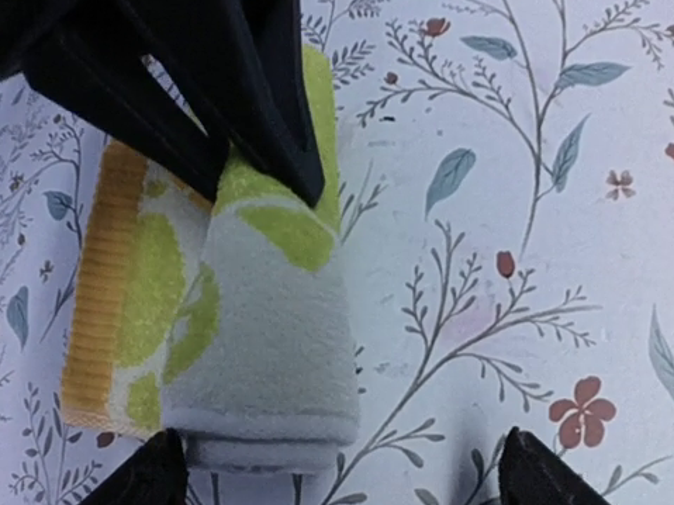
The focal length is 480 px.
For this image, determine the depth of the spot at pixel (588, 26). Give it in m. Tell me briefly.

Somewhere near 0.154 m.

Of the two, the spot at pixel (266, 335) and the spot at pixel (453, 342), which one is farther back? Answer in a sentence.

The spot at pixel (453, 342) is further away.

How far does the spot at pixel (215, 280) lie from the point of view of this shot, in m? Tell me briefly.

0.103 m.

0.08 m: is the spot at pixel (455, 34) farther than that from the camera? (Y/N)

Y

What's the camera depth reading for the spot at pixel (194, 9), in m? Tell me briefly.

0.083 m or so.

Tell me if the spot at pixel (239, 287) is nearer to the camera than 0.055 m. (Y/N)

N

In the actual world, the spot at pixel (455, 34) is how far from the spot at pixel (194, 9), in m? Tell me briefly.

Straight line: 0.124 m.

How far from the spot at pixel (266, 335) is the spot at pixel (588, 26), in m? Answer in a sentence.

It's about 0.164 m.

